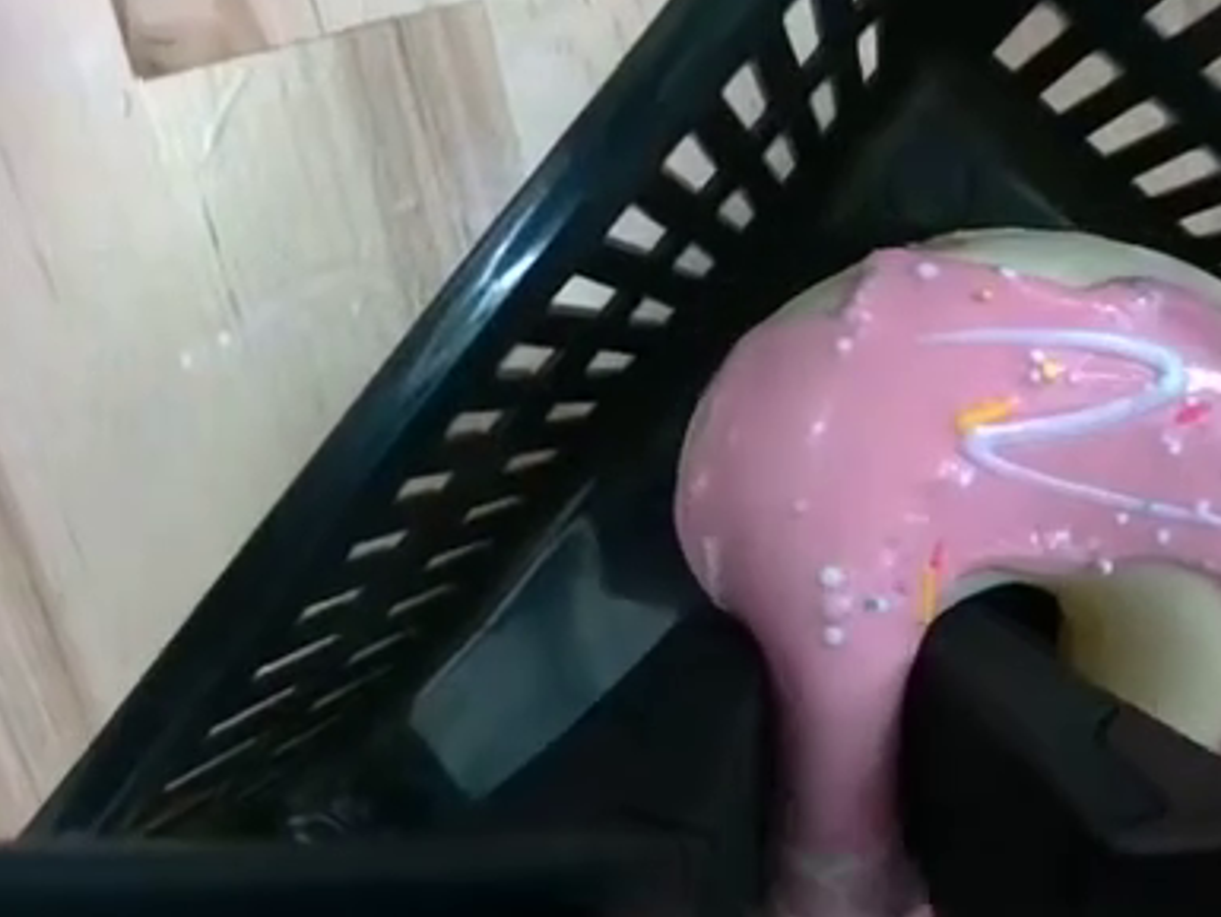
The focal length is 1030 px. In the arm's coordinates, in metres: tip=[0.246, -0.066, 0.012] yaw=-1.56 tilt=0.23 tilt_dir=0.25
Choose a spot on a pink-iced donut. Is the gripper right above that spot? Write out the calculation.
Pink-iced donut: at (1130, 493)
Spot straight below the gripper: (846, 626)
Offset right in the picture ≈ 0.023 m
Offset up in the picture ≈ 0.018 m
Picture right, in the arm's axes = (cos(yaw), sin(yaw)) = (cos(-1.56), sin(-1.56)) = (0.011, -1.000)
Picture up, in the arm's axes = (-sin(yaw), cos(yaw)) = (1.000, 0.011)
Move = offset right * picture right + offset up * picture up = 0.023 * (0.011, -1.000) + 0.018 * (1.000, 0.011) = (0.018, -0.023) m
Target = tip + move = (0.246, -0.066) + (0.018, -0.023) = (0.264, -0.089) m
Length of the move = sqrt(0.018^2 + (-0.023)^2) = 0.029 m
Lined up (within 0.02 m)? 0.029 >= 0.02, so no
